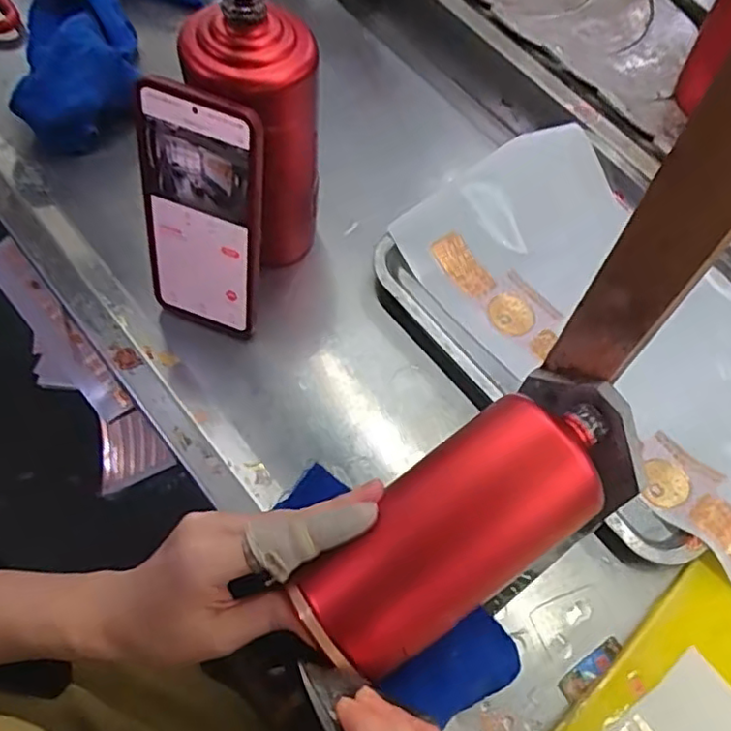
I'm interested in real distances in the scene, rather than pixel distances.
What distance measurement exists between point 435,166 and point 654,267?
1.057 feet

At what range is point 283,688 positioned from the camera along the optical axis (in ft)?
1.183

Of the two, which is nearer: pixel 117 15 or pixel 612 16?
pixel 117 15

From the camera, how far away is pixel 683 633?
0.392m

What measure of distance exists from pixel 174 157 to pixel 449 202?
0.757 ft

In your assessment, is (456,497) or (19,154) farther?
(19,154)

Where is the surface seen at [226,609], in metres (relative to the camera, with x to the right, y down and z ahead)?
(-0.071, 0.127, 0.317)

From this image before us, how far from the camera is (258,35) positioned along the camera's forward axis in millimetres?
395

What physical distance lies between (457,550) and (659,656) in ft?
0.616

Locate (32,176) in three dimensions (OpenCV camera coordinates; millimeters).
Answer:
(-278, -155, 573)

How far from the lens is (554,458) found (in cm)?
32.9

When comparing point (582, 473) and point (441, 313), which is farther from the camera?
point (441, 313)

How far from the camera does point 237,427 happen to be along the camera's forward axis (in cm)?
46.6

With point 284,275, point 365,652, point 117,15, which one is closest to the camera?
point 365,652

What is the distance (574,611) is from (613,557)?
0.173 feet

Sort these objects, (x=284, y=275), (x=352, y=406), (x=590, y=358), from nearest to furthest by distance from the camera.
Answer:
(x=590, y=358), (x=352, y=406), (x=284, y=275)

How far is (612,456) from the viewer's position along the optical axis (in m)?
0.355

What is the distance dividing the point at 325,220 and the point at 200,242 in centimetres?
15.2

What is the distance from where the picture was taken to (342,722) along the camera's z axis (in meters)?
0.257

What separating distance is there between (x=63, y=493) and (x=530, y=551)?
102.9cm

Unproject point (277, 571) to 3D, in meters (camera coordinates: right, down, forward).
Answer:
(-0.043, 0.103, 0.304)

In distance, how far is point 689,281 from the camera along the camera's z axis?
0.280 metres

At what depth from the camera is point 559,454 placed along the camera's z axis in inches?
12.98
